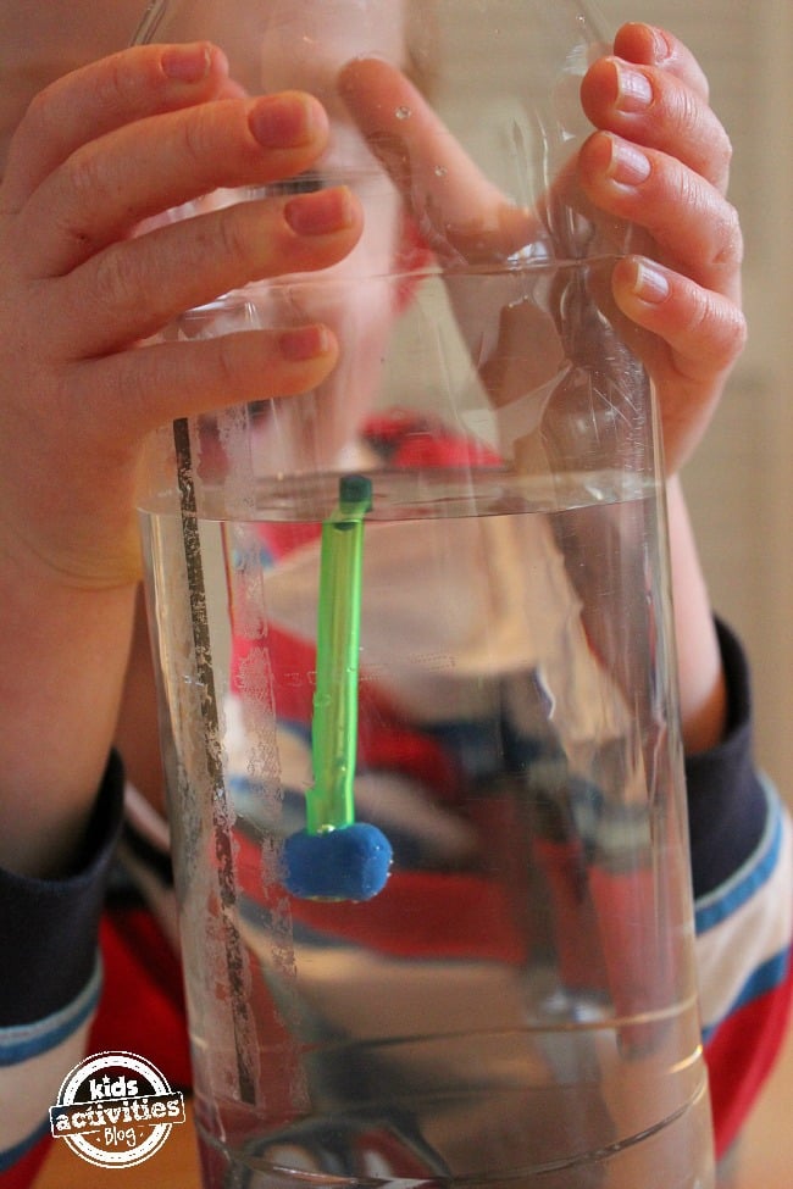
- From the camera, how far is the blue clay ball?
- 13.7 inches.
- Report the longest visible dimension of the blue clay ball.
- 0.7 inches.
